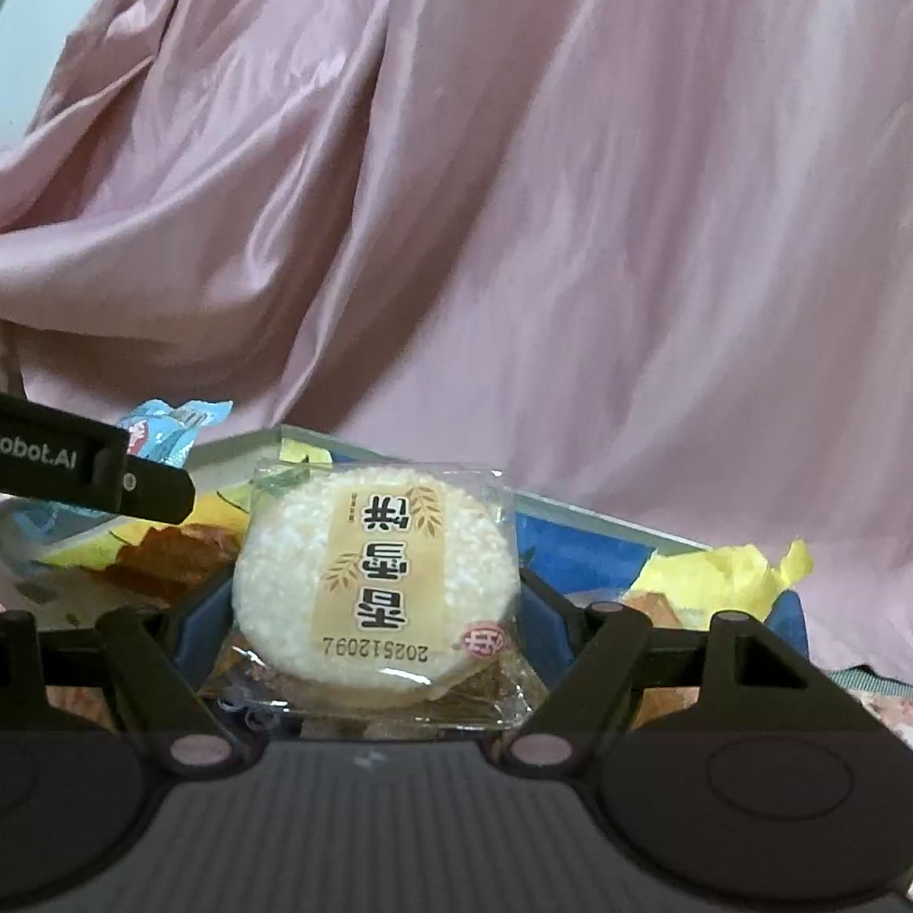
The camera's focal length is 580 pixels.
Operator: Would it be wrong to say the round rice cake at (284, 556) is in the right half of the picture?
A. no B. yes
Robot: B.
Operator: Which side edge, right or left, could the round rice cake at (284, 556) reach with the shorter sideways trip?
A. left B. right
Robot: A.
